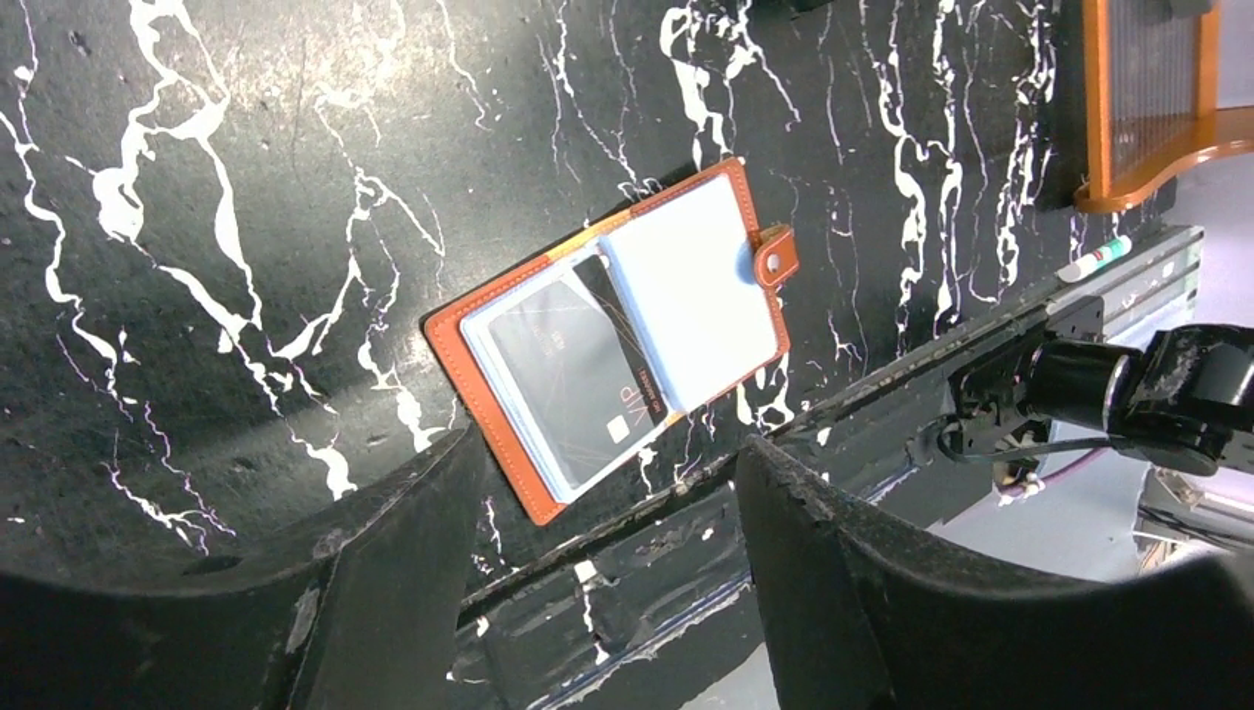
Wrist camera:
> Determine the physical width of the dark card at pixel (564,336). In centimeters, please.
5.6 centimeters
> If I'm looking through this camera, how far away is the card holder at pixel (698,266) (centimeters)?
28.8 centimeters
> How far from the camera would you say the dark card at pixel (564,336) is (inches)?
10.3 inches
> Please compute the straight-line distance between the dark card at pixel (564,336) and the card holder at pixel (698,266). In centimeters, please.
7.2 centimeters
